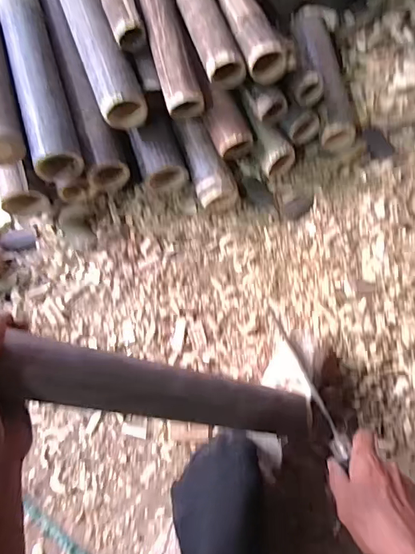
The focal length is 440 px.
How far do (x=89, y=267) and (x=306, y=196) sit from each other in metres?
0.353

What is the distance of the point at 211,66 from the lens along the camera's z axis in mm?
582

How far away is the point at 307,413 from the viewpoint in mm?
520

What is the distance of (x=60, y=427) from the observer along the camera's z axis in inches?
24.58

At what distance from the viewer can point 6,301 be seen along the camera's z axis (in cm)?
68.5

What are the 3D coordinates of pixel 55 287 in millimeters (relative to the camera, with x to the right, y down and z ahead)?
(-222, 14, 688)

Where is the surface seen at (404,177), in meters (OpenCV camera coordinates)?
(0.317, -0.159, 0.679)

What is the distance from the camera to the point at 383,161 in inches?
26.90

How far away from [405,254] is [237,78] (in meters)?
0.354

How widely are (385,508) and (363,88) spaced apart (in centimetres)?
63.7

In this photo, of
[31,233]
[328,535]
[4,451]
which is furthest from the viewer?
[31,233]

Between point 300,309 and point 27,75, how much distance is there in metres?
0.508

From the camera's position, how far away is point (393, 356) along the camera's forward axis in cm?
59.6

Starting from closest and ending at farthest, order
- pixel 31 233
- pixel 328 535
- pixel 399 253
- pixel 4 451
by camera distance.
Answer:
pixel 4 451 → pixel 328 535 → pixel 399 253 → pixel 31 233

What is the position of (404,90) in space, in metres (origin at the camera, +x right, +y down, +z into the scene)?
(0.336, -0.317, 0.718)

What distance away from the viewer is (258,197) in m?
0.696

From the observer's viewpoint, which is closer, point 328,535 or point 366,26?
point 328,535

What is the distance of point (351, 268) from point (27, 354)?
464 millimetres

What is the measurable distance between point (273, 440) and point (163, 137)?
47.1 centimetres

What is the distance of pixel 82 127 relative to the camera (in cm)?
65.1

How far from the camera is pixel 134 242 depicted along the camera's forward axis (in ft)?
2.283

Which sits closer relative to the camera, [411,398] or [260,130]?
[411,398]

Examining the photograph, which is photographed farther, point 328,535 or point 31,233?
point 31,233
